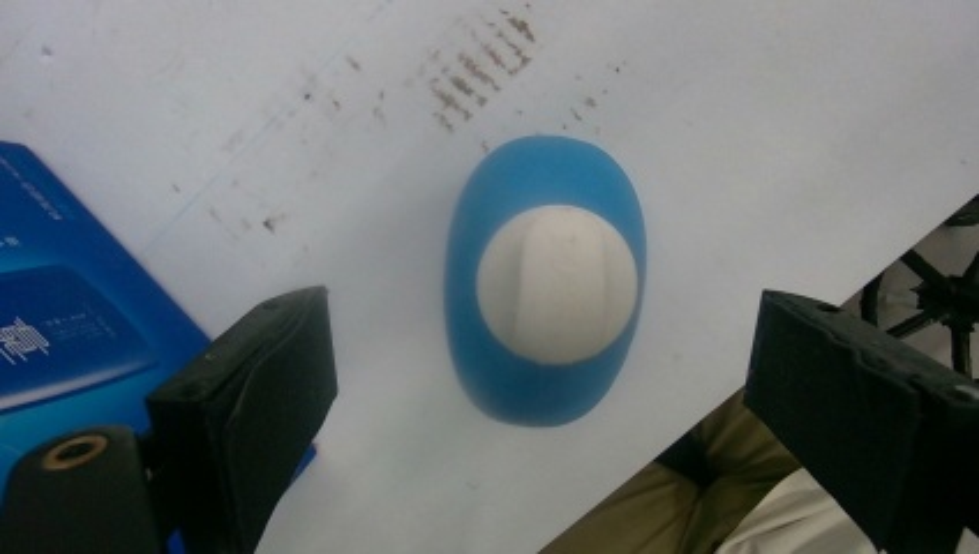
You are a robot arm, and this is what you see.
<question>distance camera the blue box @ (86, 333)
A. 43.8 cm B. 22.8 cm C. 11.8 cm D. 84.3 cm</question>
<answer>B</answer>
